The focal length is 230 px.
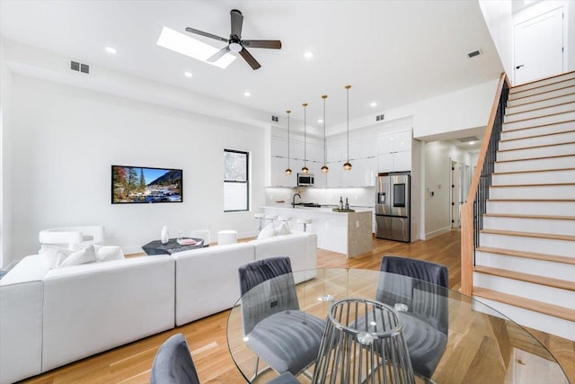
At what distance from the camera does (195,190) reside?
5617mm

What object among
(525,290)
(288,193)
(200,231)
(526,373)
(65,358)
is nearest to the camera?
(526,373)

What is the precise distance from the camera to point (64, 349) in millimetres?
1722

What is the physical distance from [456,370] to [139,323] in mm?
2420

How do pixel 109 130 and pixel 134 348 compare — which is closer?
pixel 134 348

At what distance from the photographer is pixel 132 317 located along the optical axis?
1.99m

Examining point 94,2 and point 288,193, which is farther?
point 288,193

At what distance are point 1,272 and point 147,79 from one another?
366cm

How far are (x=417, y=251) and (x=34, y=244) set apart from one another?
23.3ft

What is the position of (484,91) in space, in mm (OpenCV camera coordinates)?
(3940, -2010, 4633)

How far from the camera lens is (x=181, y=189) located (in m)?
5.38

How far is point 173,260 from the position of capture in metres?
2.19

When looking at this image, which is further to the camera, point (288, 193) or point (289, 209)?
point (288, 193)

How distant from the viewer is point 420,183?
6211 millimetres

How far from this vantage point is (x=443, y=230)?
7047 mm

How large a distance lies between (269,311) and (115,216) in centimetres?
442

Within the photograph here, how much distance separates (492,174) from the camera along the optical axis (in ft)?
11.2

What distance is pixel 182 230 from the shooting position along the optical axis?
17.6ft

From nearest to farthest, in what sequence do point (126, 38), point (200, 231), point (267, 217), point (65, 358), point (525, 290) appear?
point (65, 358) → point (525, 290) → point (126, 38) → point (200, 231) → point (267, 217)

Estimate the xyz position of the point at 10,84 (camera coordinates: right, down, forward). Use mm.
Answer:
(-4347, -1677, 3637)

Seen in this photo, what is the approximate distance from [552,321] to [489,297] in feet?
1.39

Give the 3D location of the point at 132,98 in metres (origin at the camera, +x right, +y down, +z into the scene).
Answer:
(-3.18, -1.92, 4.76)

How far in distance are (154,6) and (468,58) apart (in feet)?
15.1
